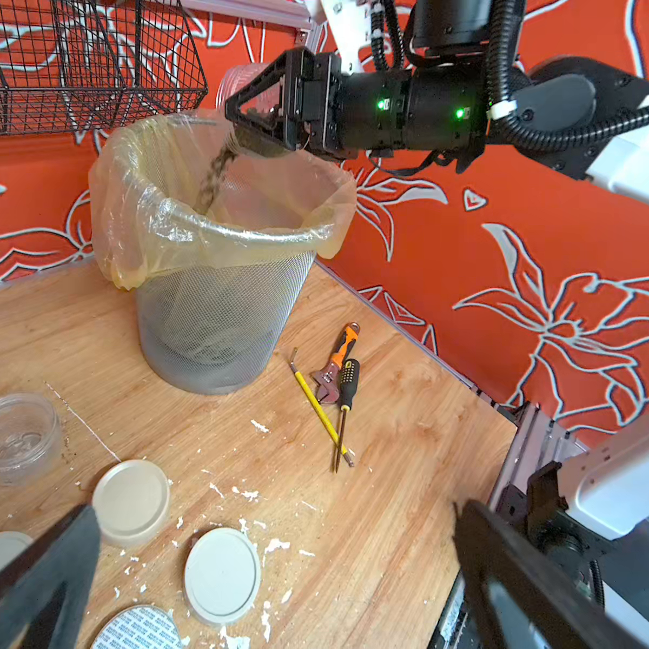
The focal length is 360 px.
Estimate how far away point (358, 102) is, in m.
0.306
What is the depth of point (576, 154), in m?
0.256
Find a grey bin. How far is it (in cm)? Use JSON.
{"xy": [214, 325], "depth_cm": 45.4}
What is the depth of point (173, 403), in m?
0.513
